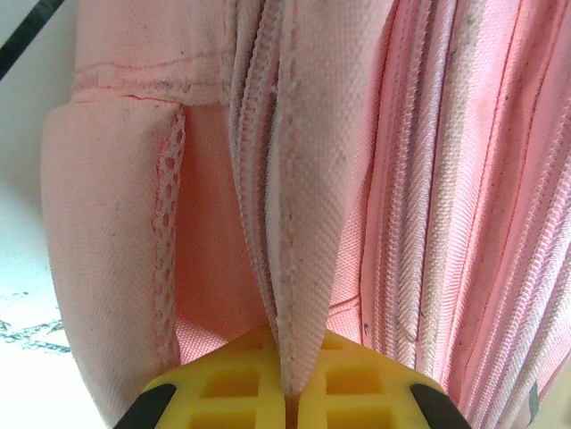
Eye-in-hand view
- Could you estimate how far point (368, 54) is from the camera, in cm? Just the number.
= 6.2
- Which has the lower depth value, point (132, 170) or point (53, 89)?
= point (132, 170)
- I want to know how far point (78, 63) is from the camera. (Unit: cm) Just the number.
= 8.3
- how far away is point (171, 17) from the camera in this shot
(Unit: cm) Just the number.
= 7.8
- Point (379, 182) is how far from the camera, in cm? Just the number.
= 9.9
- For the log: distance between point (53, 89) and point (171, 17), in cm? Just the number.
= 4.7
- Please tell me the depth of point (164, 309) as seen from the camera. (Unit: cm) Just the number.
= 8.0
